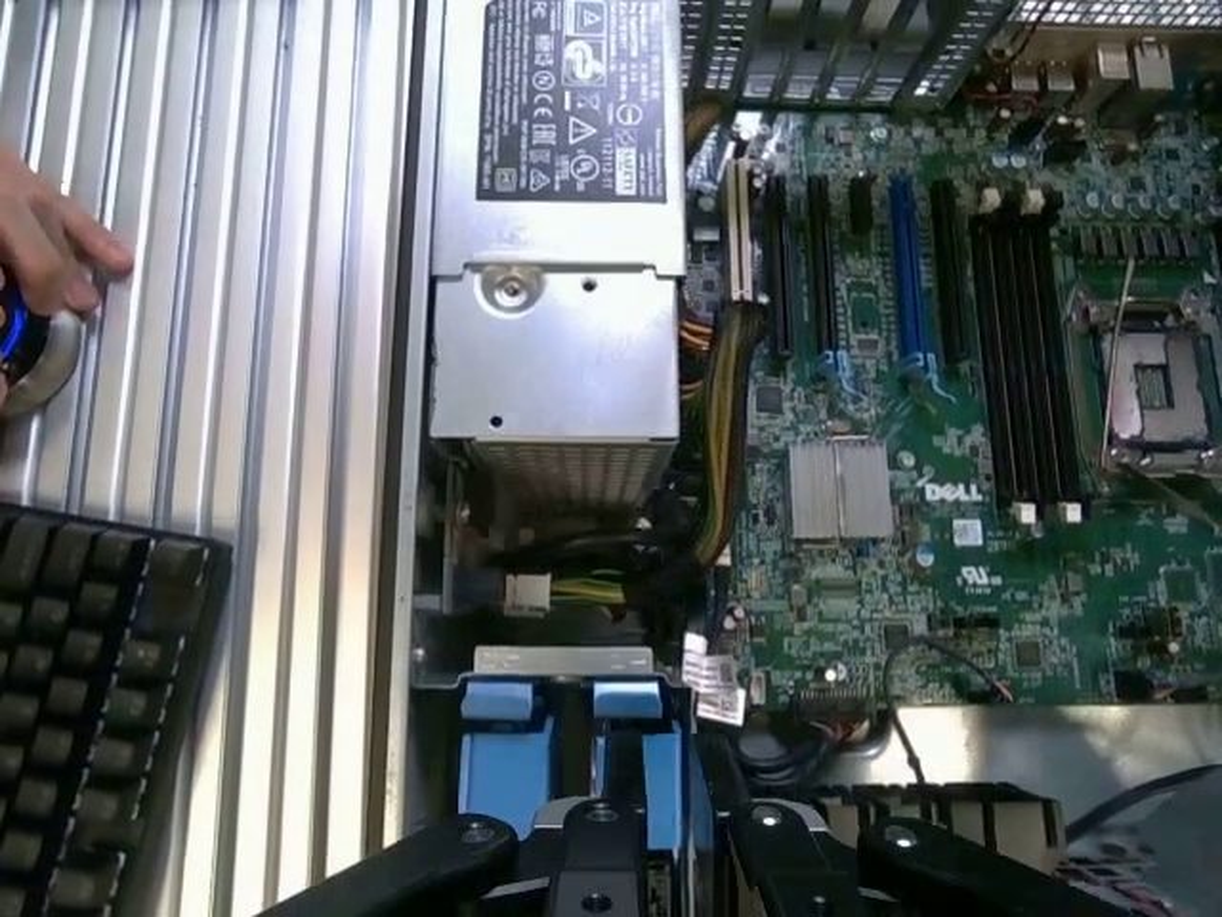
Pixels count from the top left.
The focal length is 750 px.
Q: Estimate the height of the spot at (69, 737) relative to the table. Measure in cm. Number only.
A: 4.1
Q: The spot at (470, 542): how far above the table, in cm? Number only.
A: 13.5
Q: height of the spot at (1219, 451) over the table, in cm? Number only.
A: 2.2
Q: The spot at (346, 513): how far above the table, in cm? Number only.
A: 0.0
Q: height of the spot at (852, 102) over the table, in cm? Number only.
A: 2.3
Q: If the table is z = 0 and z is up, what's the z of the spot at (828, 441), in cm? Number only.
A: 2.4
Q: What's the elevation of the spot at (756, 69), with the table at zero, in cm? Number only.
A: 4.2
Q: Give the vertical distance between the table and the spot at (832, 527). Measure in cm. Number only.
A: 2.8
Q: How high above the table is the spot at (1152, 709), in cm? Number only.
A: 0.0
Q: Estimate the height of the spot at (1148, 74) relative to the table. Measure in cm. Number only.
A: 4.3
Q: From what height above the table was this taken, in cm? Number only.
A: 34.7
